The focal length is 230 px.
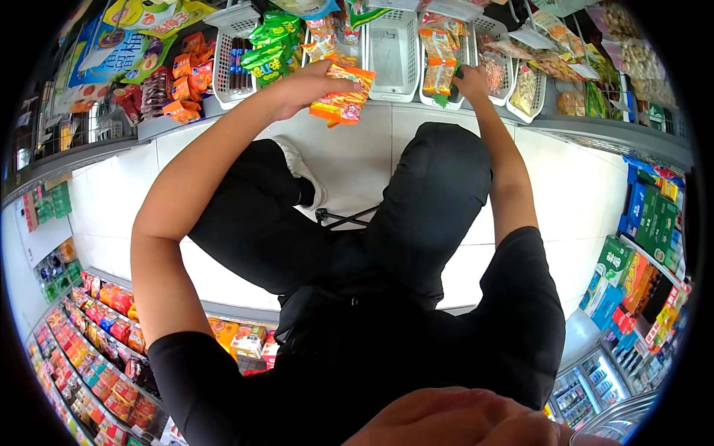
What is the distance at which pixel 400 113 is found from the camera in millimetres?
657

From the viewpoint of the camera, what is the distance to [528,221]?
26.4 centimetres

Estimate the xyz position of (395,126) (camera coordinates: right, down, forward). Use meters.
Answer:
(0.141, -0.318, 0.674)

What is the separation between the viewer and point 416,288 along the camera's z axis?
17.41 inches

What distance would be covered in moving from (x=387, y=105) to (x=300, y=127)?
0.289 metres

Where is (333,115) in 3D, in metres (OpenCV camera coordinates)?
(-0.028, -0.172, 0.329)

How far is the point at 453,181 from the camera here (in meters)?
0.231

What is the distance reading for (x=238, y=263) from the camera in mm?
350

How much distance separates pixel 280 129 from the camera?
2.215 feet

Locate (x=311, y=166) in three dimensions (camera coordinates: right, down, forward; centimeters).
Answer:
(-13.8, -20.4, 76.8)

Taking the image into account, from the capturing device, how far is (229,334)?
0.801 meters

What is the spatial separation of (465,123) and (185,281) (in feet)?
2.802

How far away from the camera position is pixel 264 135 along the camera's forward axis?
666 mm

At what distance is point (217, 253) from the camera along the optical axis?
1.088 ft
